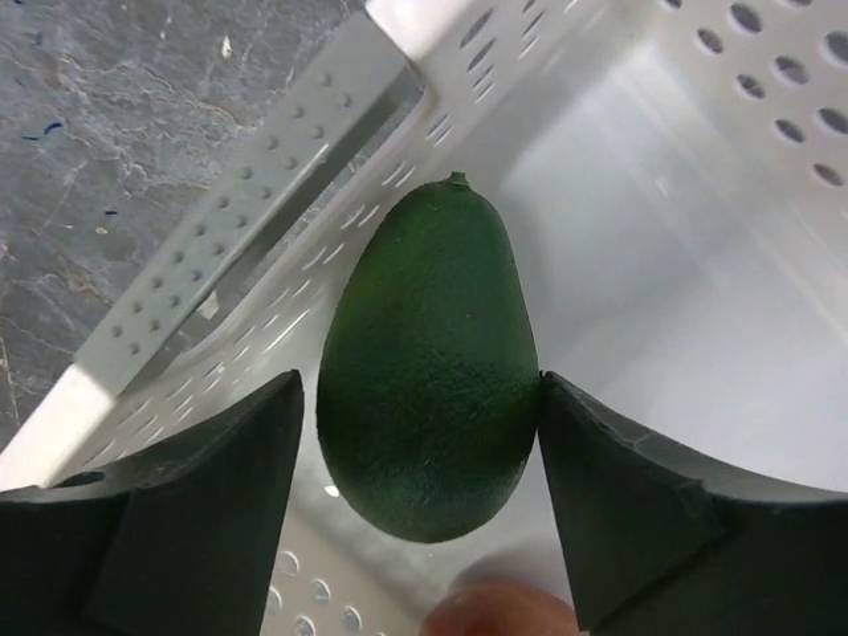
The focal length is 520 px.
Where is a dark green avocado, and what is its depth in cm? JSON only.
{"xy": [431, 359], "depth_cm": 11.7}
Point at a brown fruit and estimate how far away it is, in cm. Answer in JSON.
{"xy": [484, 616], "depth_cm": 15.8}
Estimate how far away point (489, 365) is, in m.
0.119
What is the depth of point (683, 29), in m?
0.128
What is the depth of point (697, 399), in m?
0.167
